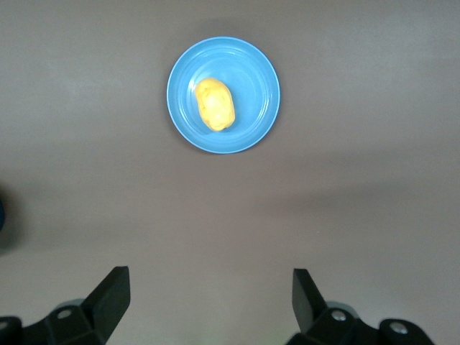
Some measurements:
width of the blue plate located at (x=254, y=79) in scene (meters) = 0.201
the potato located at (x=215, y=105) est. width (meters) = 0.059
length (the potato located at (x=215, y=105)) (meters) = 0.090
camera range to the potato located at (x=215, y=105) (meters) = 0.462
